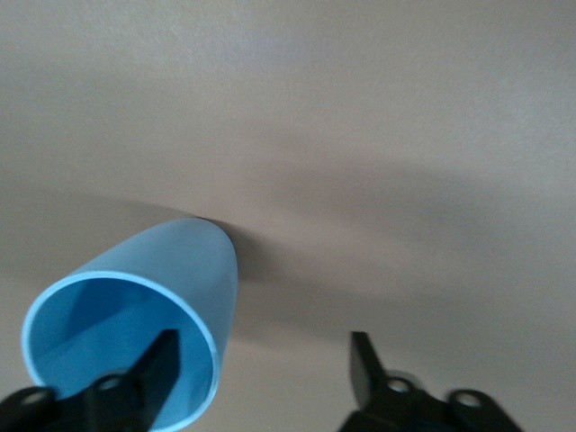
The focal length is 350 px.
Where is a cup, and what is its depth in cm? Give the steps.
Position in the image: (171, 276)
Opposite edges: (56, 282), (226, 341)
Span in the image = sqrt((226 - 56)^2 + (341 - 282)^2) = 180 px
Actual span ≈ 6.8 cm
Depth = focal length * actual span / span in the image = 350 * 6.8 / 180 = 13.2 cm
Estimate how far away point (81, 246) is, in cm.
23.6
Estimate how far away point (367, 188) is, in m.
0.22
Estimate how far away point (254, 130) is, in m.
0.21
